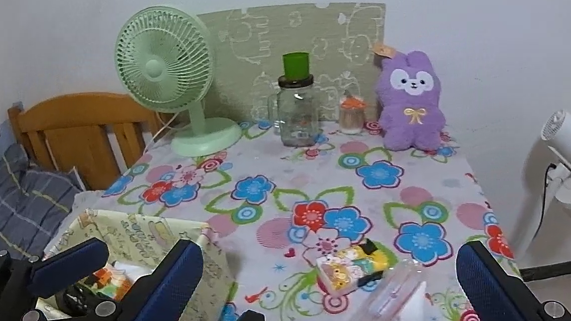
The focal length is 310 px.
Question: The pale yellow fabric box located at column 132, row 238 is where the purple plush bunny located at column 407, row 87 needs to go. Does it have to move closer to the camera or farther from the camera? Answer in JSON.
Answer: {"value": "closer"}

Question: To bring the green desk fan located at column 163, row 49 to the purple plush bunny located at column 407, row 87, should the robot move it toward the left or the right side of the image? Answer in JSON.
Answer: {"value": "right"}

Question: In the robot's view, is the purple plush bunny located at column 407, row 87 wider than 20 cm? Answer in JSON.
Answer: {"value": false}

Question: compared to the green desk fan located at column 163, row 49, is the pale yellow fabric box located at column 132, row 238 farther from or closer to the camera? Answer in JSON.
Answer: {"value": "closer"}

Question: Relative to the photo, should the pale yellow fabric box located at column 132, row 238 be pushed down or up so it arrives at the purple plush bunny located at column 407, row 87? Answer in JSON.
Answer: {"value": "up"}

